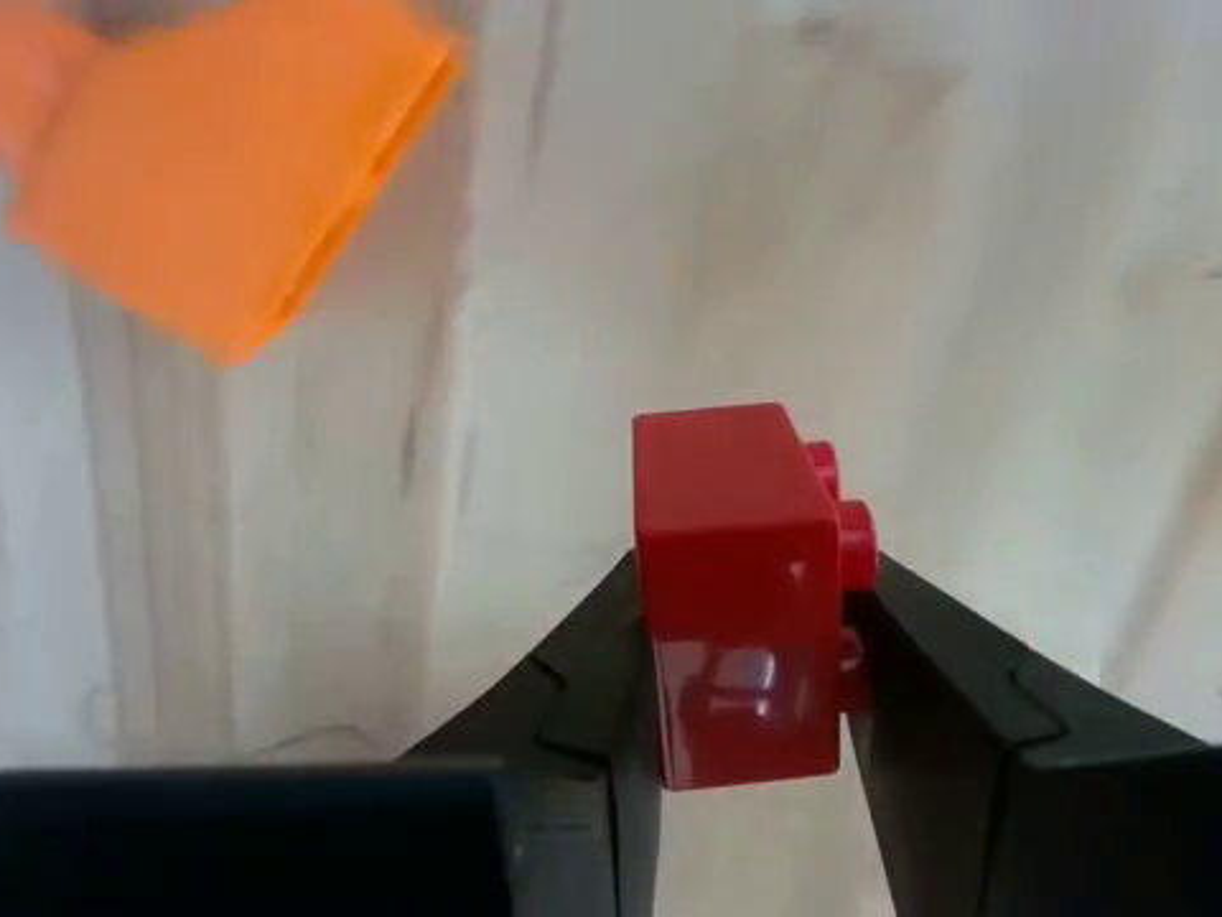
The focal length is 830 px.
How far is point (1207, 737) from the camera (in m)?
0.243
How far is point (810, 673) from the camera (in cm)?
8.3
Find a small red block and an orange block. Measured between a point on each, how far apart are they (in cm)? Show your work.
Small red block: at (739, 599), depth ≈ 8.0 cm
Orange block: at (210, 154), depth ≈ 12.1 cm
Difference across the image ≈ 9.6 cm
Depth difference = 12.1 - 8.0 = 4.1 cm
Straight-line distance = √(difference across the image² + depth difference²) = √(9.6² + 4.1²) = 10.4 cm
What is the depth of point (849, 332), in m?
0.179
